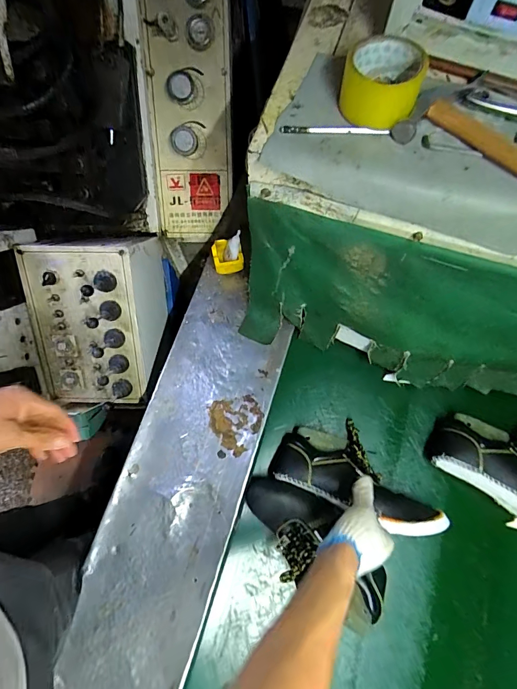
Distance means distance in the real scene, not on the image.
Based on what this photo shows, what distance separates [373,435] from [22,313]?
2.509ft

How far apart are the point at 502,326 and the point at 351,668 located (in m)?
0.60

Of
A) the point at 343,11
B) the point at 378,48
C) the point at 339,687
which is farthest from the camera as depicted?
the point at 339,687

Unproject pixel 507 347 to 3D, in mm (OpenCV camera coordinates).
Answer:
(402, 5, 570)

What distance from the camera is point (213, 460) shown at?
0.65 meters

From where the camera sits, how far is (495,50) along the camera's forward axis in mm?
427

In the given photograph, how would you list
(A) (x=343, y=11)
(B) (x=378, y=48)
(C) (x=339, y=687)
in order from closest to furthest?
(B) (x=378, y=48) < (A) (x=343, y=11) < (C) (x=339, y=687)

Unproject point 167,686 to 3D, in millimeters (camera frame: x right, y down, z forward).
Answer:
(-136, 514, 531)

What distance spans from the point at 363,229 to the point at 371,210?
0.111ft

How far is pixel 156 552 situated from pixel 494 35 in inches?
34.57

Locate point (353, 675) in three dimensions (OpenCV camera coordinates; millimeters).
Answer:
(155, 539, 574)

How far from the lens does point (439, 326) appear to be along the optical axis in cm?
57.6

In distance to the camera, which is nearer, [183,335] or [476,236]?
[476,236]

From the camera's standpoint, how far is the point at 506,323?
0.53 m

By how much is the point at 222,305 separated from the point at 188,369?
0.502ft

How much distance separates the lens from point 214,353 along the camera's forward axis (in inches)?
28.04

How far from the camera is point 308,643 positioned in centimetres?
34.4

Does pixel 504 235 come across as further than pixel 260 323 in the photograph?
No

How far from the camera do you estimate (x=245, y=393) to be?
682 millimetres

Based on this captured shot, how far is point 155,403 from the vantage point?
688mm

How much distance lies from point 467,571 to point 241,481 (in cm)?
43.3

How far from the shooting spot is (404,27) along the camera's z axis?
1.429 ft

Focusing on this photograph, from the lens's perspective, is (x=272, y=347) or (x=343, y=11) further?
(x=272, y=347)
